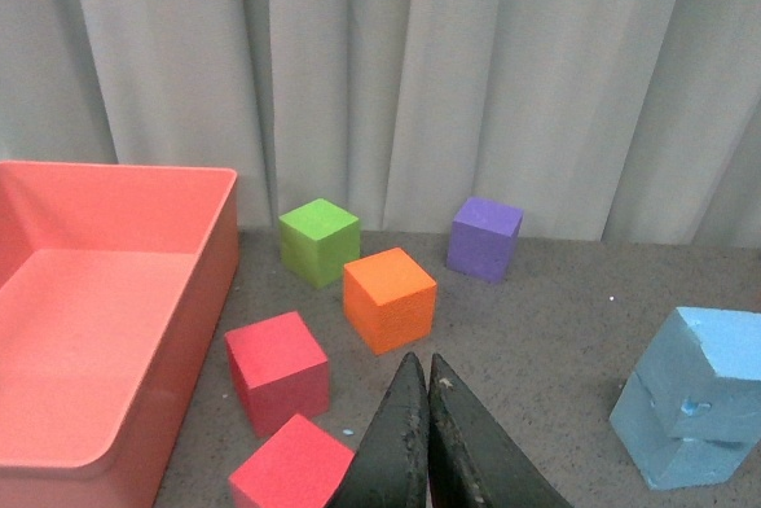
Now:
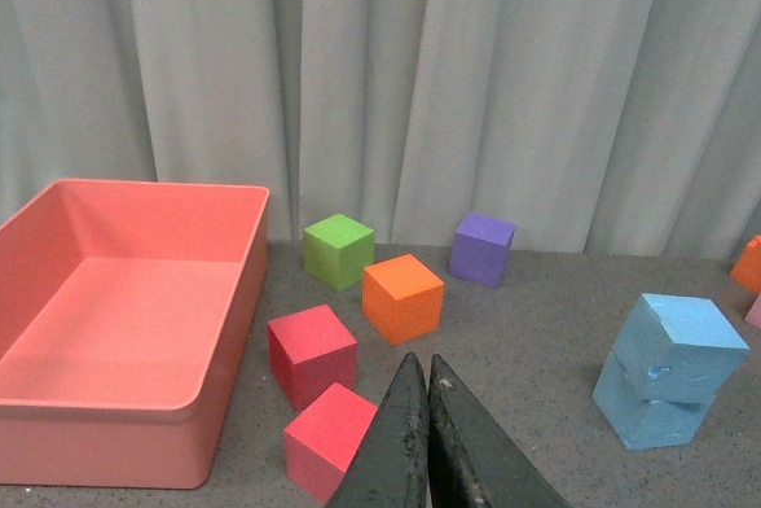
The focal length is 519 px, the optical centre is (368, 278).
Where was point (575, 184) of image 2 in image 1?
[593, 164]
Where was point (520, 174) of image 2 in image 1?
[530, 152]
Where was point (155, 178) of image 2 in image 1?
[114, 157]
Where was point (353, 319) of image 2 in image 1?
[334, 322]
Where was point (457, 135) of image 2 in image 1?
[456, 107]
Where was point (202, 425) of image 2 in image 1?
[129, 471]
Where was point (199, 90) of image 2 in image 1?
[157, 55]
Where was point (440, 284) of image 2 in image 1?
[432, 284]
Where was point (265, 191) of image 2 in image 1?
[232, 173]
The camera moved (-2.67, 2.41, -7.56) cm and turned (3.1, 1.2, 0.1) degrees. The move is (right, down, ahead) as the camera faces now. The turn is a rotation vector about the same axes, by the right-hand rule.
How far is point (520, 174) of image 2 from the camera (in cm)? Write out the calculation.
Same point in image 1: (530, 152)
Lens distortion: small
Without the rotation = (530, 152) rotated by (-3.1, -1.2, -0.1) degrees = (516, 182)
Parallax in y = 182 - 174 = 8 px, too small to triangulate
Depth by eye ≈ 64.9 cm
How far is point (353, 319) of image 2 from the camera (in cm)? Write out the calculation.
Same point in image 1: (334, 322)
Lens distortion: small
Without the rotation = (334, 322) rotated by (-3.1, -1.2, -0.1) degrees = (323, 351)
Parallax in y = 351 - 319 = 32 px
Pixels from centre = 351 - 278 = 73 px
Depth = (focal length · move down - pixels from centre · move ahead) / parallax = (519 · 2.41 - 73 · (-7.56)) / 32 = (1250.79 - (-551.88)) / 32 = 1802.67 / 32 = 56.3 cm
